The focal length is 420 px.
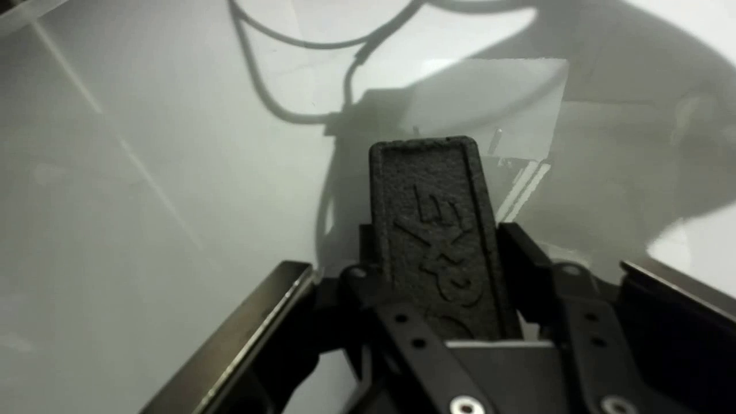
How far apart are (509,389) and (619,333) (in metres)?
0.029

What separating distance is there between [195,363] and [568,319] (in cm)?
8.1

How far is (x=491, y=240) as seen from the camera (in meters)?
0.162

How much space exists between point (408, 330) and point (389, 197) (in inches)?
3.60

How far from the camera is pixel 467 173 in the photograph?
182mm

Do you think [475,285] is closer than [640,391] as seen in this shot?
No

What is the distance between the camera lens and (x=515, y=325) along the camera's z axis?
0.146 m

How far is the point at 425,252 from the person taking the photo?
16.1cm

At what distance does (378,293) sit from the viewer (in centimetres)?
10.8

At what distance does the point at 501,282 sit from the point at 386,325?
0.074 meters

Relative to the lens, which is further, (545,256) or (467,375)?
(545,256)

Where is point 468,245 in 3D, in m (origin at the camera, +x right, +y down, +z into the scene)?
(0.039, 0.015, 0.163)

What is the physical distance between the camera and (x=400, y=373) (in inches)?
3.20

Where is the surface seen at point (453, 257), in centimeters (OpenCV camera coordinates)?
(3.2, 1.9, 15.9)

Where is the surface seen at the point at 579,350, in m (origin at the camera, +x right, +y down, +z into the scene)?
(0.042, 0.028, 0.083)

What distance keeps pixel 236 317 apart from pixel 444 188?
0.106m

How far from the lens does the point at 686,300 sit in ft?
0.354

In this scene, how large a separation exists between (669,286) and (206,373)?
11.7 cm

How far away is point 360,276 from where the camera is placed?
122 mm

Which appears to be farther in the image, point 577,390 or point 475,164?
point 475,164

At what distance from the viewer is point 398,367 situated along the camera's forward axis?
0.083 meters
